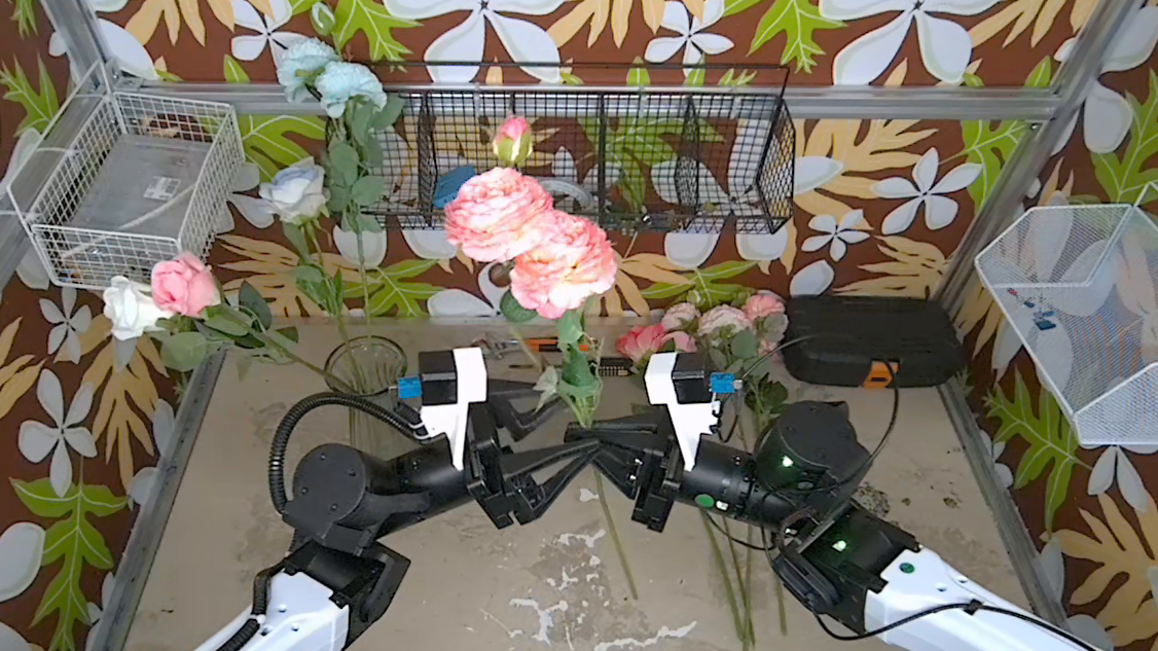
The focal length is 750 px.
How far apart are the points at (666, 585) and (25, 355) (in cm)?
78.1
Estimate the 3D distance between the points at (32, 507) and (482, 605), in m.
0.512
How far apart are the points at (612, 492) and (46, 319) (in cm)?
71.3
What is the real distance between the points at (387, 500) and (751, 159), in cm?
72.8
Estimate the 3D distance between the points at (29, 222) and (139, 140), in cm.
25.2
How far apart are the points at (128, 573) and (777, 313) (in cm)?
99.3
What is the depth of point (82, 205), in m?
0.862
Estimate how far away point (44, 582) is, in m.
0.846
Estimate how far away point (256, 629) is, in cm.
52.0
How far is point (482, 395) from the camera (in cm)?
53.9
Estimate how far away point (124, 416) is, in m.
1.022
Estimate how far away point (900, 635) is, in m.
0.540
